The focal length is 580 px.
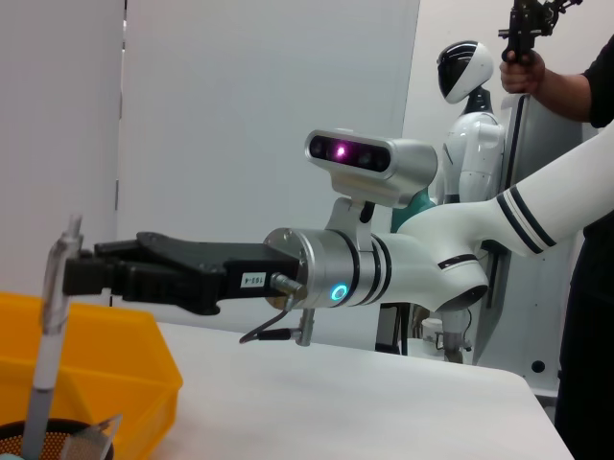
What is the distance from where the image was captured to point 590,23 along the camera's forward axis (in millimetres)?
2264

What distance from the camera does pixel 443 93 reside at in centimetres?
205.7

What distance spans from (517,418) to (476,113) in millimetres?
1478

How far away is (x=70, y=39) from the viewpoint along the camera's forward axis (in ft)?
2.19

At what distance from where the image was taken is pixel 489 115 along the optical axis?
1943 mm

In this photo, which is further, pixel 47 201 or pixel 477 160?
pixel 477 160

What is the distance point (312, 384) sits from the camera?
686 millimetres

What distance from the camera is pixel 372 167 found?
415 mm

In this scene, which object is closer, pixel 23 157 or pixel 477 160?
pixel 23 157

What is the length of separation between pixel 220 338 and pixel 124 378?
28.8 centimetres

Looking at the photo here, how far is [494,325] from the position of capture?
2046 millimetres

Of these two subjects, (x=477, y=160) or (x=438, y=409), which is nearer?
(x=438, y=409)

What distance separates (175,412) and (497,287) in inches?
67.11

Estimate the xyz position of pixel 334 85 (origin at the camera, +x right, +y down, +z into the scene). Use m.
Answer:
(0.046, -0.197, 0.785)

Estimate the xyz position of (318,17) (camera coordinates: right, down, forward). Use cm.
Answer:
(2.3, -28.1, 77.0)

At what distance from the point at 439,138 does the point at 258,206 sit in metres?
1.81

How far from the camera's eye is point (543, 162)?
6.462 feet

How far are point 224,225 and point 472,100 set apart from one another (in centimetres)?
146.3

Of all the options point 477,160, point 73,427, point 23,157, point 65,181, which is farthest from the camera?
point 477,160

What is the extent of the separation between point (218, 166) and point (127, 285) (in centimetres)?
49.6

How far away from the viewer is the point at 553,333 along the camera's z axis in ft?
6.66

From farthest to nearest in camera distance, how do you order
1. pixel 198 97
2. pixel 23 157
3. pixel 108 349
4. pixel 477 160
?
pixel 477 160
pixel 198 97
pixel 23 157
pixel 108 349

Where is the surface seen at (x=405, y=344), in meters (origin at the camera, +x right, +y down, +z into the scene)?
(0.370, 0.397, 2.061)
